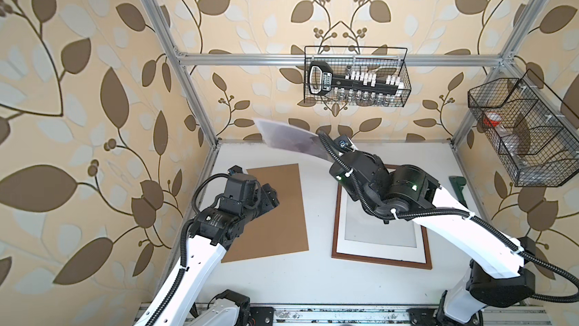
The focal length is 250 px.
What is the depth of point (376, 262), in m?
0.869
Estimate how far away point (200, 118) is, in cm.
114.1
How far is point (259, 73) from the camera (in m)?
0.990
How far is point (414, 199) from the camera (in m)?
0.392
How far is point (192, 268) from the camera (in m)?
0.445
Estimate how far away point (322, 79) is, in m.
0.862
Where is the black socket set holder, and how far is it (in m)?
(322, 79), 0.862 m
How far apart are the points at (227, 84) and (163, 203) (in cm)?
51.4
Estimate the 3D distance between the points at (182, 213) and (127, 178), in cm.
32.6
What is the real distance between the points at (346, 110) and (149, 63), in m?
0.741
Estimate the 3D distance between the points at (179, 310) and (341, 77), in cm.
75.3
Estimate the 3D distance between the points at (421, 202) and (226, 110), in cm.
98.4
